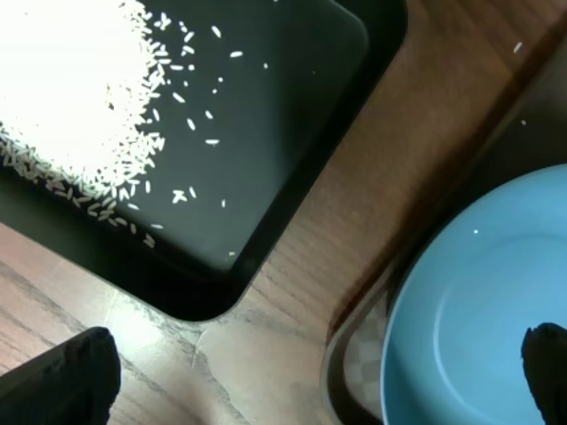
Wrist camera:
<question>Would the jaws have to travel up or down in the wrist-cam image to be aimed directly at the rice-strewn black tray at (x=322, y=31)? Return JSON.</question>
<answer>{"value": "up"}</answer>
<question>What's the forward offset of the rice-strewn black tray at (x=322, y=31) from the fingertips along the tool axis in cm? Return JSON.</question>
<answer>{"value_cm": 17.3}</answer>
